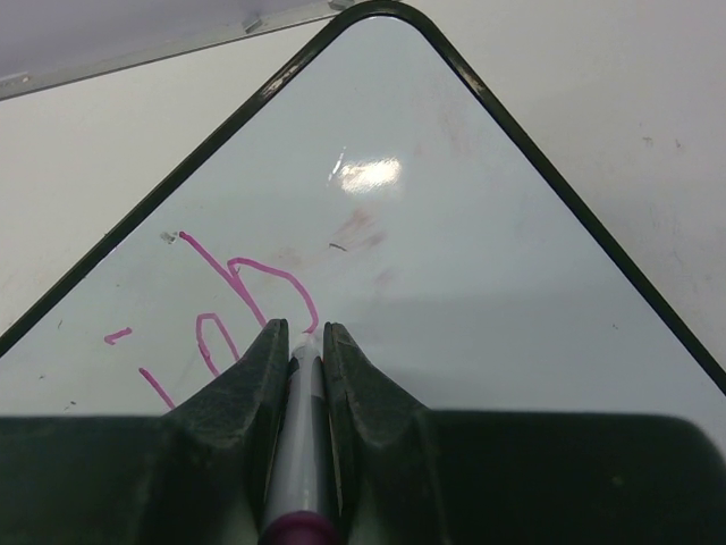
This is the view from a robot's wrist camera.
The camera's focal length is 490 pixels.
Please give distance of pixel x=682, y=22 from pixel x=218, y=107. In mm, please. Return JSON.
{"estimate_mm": 363}
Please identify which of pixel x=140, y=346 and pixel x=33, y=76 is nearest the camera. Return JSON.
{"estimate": "pixel x=140, y=346"}
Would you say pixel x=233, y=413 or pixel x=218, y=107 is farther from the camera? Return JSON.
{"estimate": "pixel x=218, y=107"}
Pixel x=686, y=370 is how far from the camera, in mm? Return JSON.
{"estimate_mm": 197}
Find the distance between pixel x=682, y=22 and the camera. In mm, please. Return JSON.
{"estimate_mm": 345}
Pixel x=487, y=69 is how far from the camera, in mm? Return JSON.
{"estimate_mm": 378}
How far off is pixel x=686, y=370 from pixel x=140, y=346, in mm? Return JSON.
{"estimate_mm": 209}
